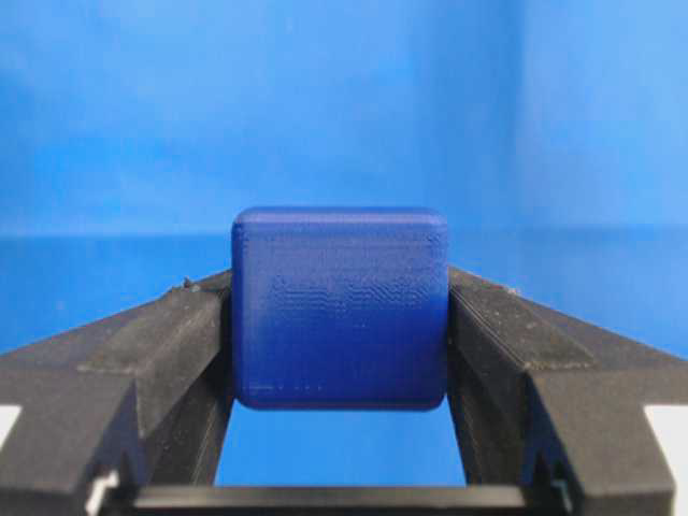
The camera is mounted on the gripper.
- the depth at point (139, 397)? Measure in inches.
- 3.9 in
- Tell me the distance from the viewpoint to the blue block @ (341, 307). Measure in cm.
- 13.5 cm
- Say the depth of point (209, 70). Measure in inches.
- 16.2 in
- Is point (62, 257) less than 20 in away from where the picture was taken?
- yes
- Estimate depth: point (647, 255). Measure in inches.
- 15.4 in
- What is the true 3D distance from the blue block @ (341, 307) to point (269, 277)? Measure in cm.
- 1.5 cm
